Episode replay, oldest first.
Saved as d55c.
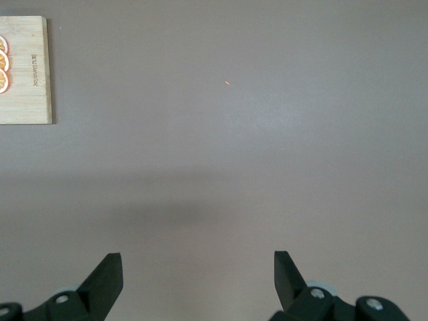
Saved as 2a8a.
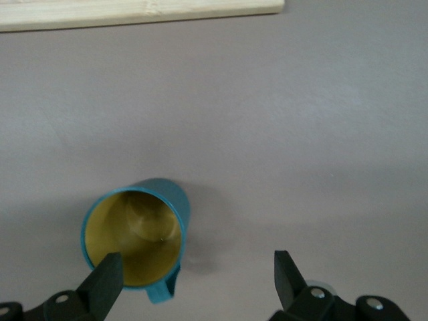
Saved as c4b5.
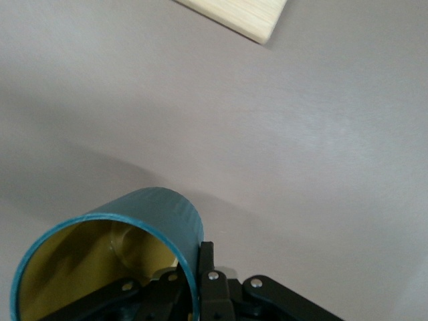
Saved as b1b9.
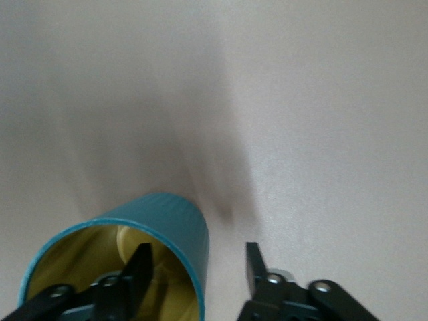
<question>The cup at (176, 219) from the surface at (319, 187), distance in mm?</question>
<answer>about 118 mm</answer>
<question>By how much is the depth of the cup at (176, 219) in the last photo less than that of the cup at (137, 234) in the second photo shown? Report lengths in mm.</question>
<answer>142 mm</answer>
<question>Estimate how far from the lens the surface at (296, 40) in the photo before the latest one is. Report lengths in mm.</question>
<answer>about 243 mm</answer>
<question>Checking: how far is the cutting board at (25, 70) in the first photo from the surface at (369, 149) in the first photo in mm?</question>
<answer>about 795 mm</answer>
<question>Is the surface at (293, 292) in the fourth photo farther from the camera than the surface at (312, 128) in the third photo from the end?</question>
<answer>no</answer>
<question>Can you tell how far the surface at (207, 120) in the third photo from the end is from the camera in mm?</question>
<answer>about 290 mm</answer>
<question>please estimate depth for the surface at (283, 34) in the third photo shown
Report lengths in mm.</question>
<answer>about 242 mm</answer>
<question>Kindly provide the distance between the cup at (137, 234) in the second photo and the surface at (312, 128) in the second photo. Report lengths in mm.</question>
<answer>about 231 mm</answer>
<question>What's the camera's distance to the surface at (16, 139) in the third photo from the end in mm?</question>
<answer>about 289 mm</answer>
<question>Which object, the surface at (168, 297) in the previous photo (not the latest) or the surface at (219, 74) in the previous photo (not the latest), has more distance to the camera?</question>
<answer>the surface at (219, 74) in the previous photo (not the latest)</answer>
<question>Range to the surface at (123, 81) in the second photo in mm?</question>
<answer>about 287 mm</answer>
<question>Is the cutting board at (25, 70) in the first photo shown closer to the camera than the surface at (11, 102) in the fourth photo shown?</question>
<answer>no</answer>
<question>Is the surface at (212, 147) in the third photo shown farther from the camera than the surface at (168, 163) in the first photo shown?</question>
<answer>no</answer>
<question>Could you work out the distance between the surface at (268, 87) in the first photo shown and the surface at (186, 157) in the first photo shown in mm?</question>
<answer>about 242 mm</answer>
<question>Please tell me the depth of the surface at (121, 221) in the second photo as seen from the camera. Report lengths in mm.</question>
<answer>about 278 mm</answer>
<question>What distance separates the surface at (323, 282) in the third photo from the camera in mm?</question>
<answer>about 291 mm</answer>
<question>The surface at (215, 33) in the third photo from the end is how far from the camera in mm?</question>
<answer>about 286 mm</answer>
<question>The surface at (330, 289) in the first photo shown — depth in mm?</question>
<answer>about 614 mm</answer>
